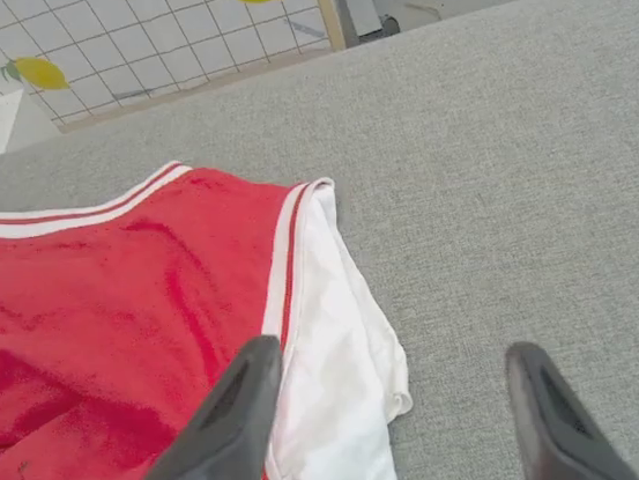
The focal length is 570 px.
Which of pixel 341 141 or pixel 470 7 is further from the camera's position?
pixel 470 7

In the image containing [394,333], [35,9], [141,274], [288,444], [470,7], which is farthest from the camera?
[470,7]

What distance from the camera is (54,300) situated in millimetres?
277

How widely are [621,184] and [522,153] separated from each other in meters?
0.048

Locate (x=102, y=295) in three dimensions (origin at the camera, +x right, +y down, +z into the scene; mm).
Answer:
(-98, 26, 269)

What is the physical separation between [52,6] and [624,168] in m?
0.795

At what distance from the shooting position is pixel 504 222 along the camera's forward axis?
0.826 ft

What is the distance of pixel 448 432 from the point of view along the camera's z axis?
0.659ft

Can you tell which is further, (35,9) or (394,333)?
(35,9)

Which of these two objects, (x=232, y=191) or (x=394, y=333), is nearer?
(x=394, y=333)

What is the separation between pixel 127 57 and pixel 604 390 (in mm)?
844

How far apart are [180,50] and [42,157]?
53.0 cm

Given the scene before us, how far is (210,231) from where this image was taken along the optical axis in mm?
277

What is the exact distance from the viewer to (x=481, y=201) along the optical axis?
0.862 ft

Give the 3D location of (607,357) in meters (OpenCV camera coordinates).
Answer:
(0.109, 0.044, 0.204)

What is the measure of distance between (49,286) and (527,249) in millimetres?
223

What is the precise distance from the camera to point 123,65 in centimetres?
89.0

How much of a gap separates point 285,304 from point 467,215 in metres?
0.092

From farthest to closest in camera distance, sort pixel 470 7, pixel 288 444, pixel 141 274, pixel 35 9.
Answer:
pixel 470 7 > pixel 35 9 > pixel 141 274 > pixel 288 444

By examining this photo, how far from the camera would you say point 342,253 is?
0.258m

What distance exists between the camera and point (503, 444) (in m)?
0.193

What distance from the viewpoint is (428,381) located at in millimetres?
215

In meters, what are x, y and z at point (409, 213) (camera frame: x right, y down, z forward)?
(0.043, -0.012, 0.269)
